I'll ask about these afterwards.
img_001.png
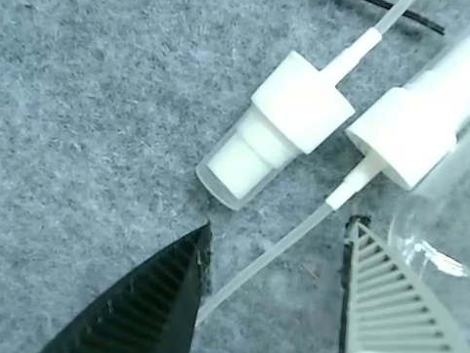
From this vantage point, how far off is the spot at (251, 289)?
Approximately 5.5 inches.
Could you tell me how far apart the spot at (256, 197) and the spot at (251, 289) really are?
Approximately 1.2 inches.
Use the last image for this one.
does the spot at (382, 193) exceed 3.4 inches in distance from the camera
Yep.
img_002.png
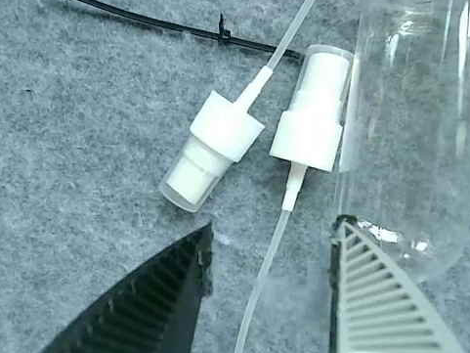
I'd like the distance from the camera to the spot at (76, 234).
Approximately 7.0 inches.
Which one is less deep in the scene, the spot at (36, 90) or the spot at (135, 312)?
The spot at (135, 312).
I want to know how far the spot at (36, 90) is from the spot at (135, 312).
Approximately 4.6 inches.
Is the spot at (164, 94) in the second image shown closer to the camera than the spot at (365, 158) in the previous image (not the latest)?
Nope.
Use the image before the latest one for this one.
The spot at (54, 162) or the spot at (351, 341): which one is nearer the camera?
The spot at (351, 341).
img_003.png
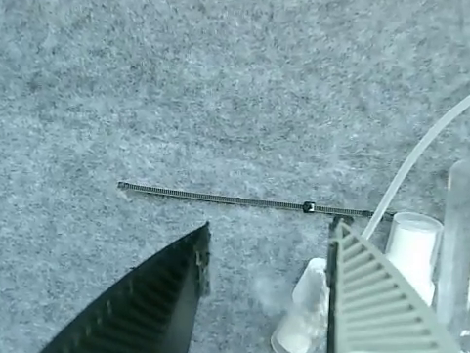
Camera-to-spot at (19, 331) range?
Approximately 8.3 inches.
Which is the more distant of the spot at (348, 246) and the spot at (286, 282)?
The spot at (286, 282).
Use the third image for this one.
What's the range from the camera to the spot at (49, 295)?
Approximately 8.0 inches.
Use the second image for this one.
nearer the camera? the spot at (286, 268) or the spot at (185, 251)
The spot at (185, 251).
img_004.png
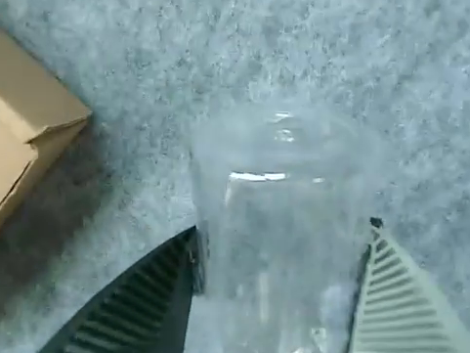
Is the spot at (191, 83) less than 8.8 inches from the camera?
Yep.
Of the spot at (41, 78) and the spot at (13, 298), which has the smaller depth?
The spot at (41, 78).
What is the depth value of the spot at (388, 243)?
Approximately 4.5 inches.
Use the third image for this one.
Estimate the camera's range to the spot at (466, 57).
Approximately 6.2 inches.
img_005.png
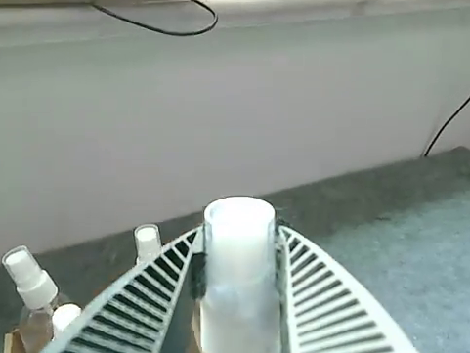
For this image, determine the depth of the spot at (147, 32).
Approximately 15.9 inches.
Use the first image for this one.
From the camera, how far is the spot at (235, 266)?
Approximately 5.5 inches.
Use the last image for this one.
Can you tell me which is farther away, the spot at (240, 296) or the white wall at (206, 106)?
The white wall at (206, 106).
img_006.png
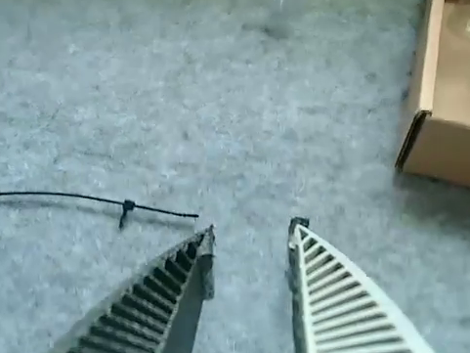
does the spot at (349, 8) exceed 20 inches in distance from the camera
Nope.
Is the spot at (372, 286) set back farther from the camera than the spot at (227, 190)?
Nope.
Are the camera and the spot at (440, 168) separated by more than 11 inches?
Nope.
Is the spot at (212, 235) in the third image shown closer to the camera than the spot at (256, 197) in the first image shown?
Nope.
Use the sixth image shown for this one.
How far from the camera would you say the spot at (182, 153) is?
Approximately 9.1 inches.
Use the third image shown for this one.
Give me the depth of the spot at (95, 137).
Approximately 7.0 inches.
